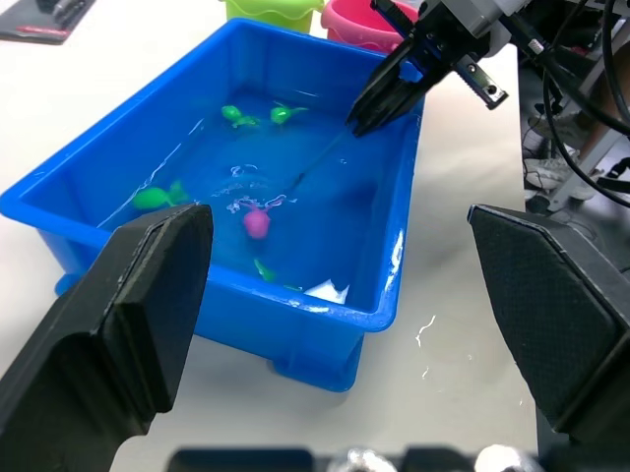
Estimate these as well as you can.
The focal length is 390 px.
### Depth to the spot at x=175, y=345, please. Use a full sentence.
The z-distance from the camera to the spot at x=175, y=345 is 7.0 cm.

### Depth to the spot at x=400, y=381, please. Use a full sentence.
The z-distance from the camera to the spot at x=400, y=381 is 21.4 cm.

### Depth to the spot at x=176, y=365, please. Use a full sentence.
The z-distance from the camera to the spot at x=176, y=365 is 7.1 cm.

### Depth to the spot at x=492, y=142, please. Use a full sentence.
The z-distance from the camera to the spot at x=492, y=142 is 40.9 cm.

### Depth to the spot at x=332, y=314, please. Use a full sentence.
The z-distance from the camera to the spot at x=332, y=314 is 15.4 cm.

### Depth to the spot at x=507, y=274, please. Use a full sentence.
The z-distance from the camera to the spot at x=507, y=274 is 8.2 cm.

